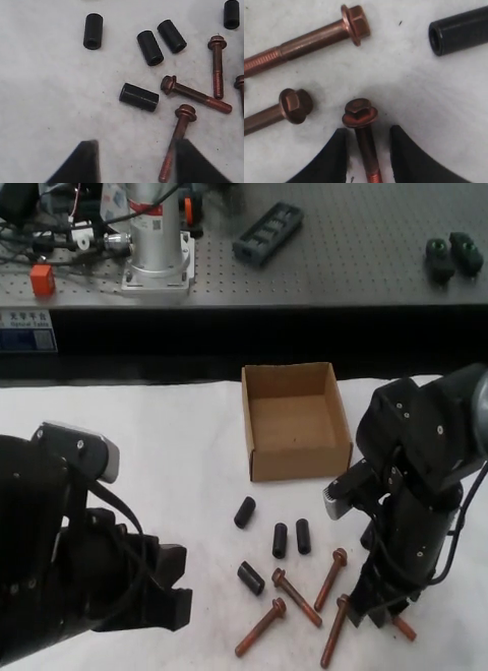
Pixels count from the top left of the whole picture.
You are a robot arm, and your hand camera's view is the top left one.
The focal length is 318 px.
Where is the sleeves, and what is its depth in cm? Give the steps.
Pixel: (149, 47)
Edges: (142, 32), (157, 64)
Size in pixels = √((157 − 142)² + (64 − 32)²) = 35 px
Real size ≈ 3.6 cm
Depth = focal length × real size ÷ size in pixels = 318 × 3.6 ÷ 35 = 32.7 cm
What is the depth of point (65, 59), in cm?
30.3
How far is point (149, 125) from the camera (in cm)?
28.7
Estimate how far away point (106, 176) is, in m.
0.254
